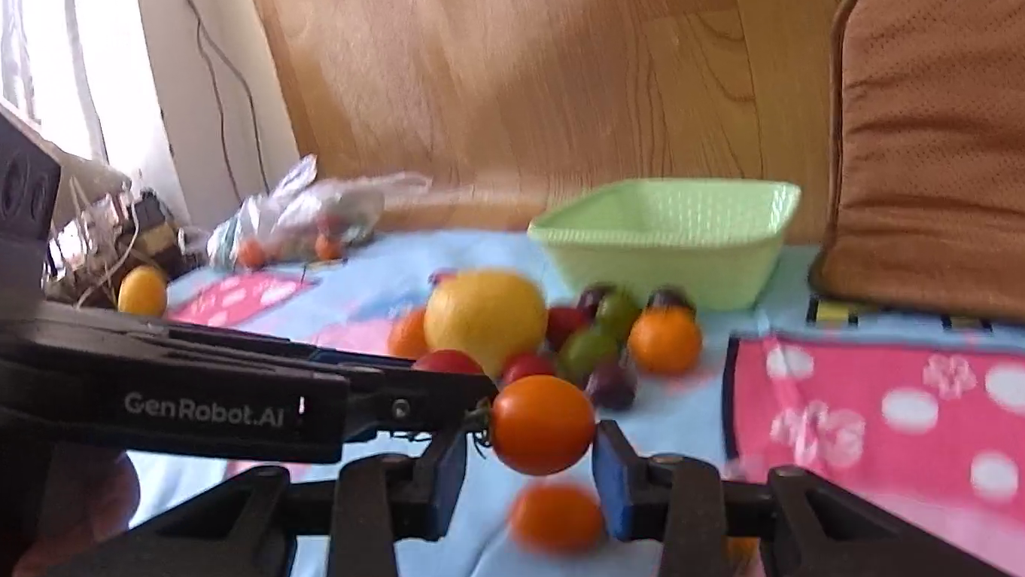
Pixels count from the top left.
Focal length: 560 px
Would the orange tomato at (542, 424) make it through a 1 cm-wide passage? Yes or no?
no
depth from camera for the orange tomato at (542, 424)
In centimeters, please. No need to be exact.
I'd say 13 cm.
